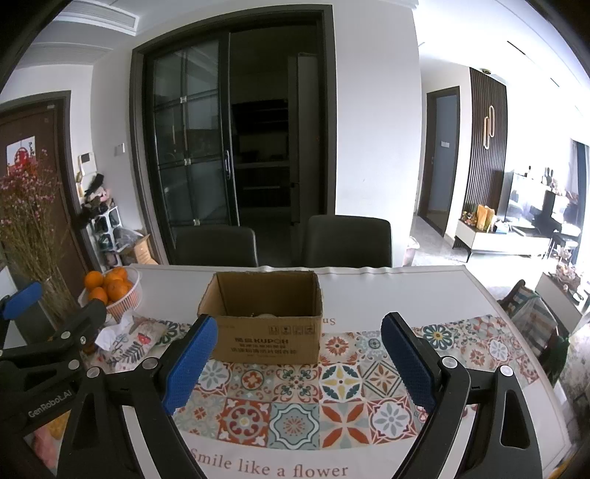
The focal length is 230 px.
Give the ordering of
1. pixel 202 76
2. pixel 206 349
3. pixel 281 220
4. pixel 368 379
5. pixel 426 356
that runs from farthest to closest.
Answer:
pixel 281 220
pixel 202 76
pixel 368 379
pixel 206 349
pixel 426 356

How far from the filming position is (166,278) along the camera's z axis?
74.5cm

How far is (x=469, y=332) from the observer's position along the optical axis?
47.4 cm

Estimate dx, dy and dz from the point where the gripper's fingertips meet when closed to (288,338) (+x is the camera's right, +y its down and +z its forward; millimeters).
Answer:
(-19, 120, 273)

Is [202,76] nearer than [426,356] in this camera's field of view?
No

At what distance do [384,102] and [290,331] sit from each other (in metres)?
1.47

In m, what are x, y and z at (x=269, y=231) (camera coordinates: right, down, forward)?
(-0.363, -0.275, 2.796)

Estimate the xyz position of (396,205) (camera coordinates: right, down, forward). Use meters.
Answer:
(0.713, -0.347, 1.512)

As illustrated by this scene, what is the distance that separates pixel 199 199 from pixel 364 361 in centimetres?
166.6

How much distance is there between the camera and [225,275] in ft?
1.66

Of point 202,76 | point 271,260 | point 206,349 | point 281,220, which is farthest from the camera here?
point 281,220

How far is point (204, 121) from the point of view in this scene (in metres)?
1.35

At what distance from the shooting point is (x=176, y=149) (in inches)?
57.15

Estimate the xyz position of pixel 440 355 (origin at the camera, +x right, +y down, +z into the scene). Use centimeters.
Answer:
(34.5, 24.6, 43.2)

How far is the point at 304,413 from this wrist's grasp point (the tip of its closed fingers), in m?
0.34

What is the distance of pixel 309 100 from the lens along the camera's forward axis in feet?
4.51

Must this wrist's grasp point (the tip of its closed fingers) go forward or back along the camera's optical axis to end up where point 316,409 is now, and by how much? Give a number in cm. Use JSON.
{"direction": "forward", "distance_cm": 22.7}

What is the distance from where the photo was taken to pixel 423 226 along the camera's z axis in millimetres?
3071

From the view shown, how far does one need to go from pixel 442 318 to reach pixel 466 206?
2443 mm

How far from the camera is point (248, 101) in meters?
2.28

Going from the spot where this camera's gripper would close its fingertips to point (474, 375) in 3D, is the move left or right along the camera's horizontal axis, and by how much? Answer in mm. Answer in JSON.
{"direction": "right", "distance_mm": 68}

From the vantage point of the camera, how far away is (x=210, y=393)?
379mm

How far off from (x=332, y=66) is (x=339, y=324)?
145.4 centimetres

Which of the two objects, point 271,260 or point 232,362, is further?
point 271,260

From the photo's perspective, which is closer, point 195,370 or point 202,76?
point 195,370

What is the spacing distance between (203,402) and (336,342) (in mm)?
332

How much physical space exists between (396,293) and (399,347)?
0.63 meters
